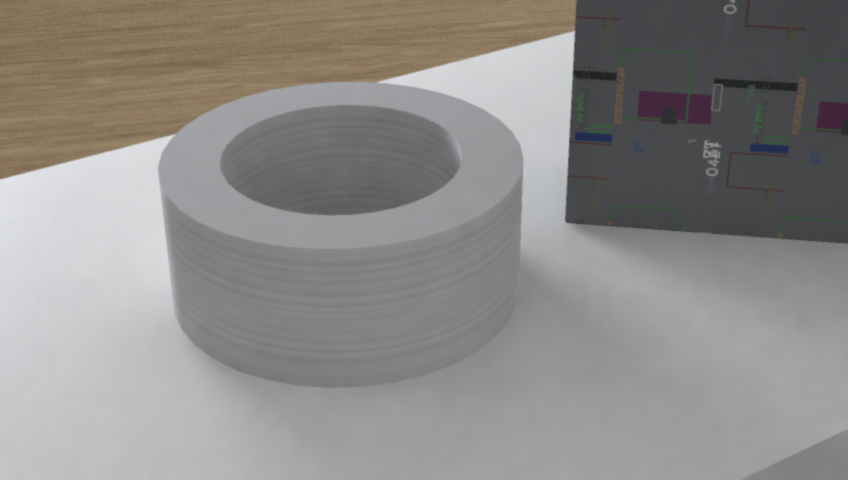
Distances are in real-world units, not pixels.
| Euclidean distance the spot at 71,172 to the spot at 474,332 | 193 mm. |
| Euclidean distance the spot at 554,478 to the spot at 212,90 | 2836 mm. |
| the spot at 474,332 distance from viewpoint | 427 mm. |
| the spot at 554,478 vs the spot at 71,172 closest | The spot at 554,478. |
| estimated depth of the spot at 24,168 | 2820 mm. |
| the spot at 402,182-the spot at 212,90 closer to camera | The spot at 402,182. |
